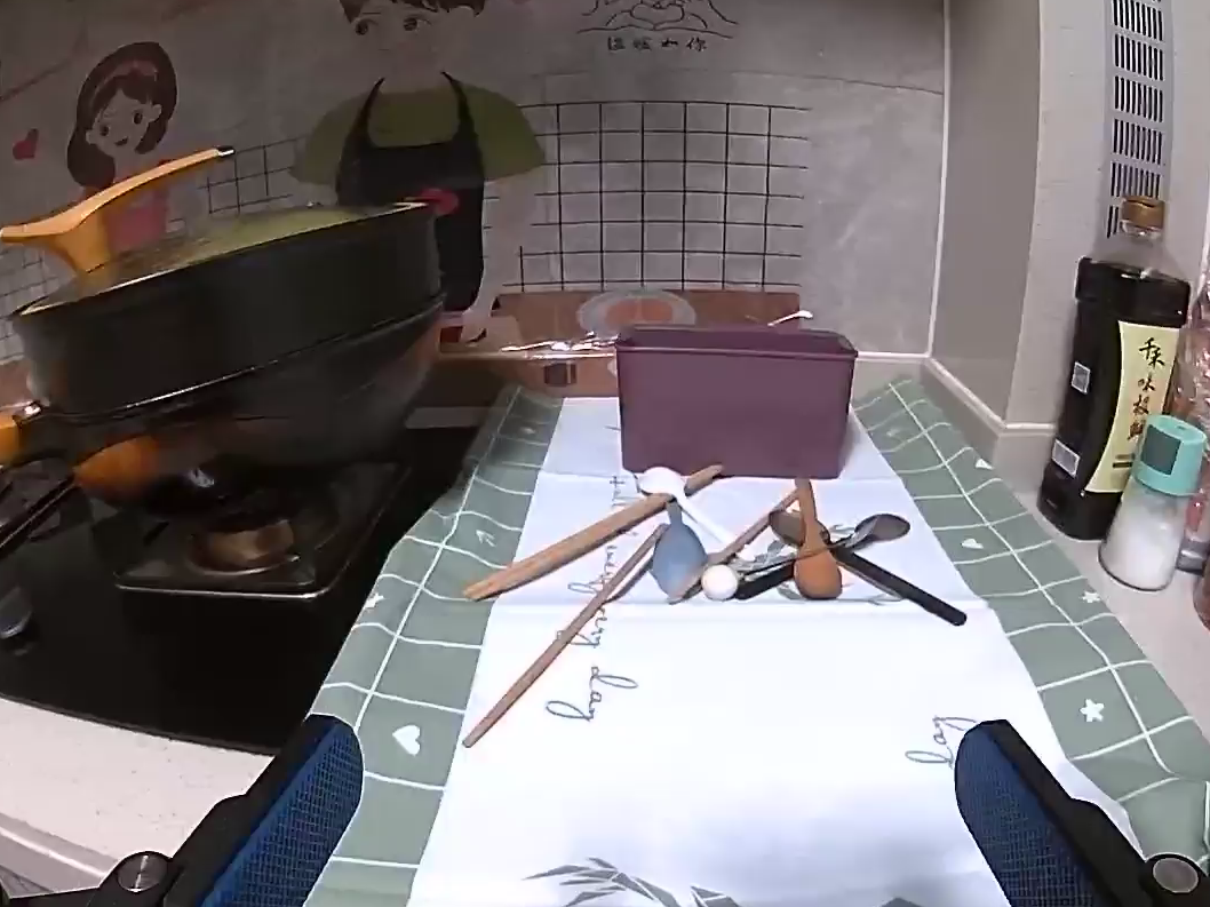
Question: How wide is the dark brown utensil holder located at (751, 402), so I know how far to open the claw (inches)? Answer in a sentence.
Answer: The real width of the dark brown utensil holder located at (751, 402) is roughly 7.1 in.

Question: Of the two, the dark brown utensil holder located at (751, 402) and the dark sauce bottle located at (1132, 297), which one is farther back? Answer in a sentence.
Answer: Of the dark brown utensil holder located at (751, 402) and the dark sauce bottle located at (1132, 297), the more distant from the viewpoint is the dark brown utensil holder.

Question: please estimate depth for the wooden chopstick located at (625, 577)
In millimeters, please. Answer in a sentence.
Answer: The z-distance from the camera to the wooden chopstick located at (625, 577) is 427 mm.

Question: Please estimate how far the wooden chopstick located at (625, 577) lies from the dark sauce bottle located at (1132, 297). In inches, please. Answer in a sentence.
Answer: Measured in 3D, the distance from the wooden chopstick located at (625, 577) to the dark sauce bottle located at (1132, 297) is 15.7 in.

